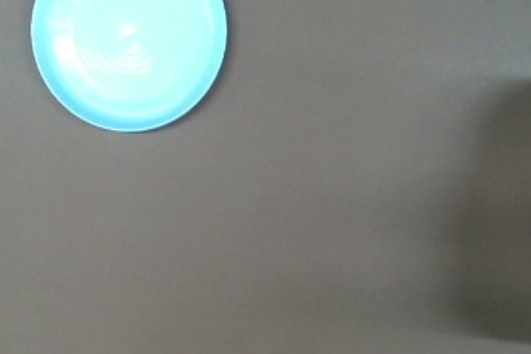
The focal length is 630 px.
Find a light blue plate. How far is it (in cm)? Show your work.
Location: (129, 20)
Edges: (31, 30), (226, 30)
Apparent size = 226 - 31 = 195 px
Actual size ≈ 18.6 cm
Depth = focal length · actual size / apparent size = 630 · 18.6 / 195 = 60.1 cm
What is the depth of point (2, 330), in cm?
65.7
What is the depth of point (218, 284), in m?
0.636
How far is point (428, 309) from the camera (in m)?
0.626
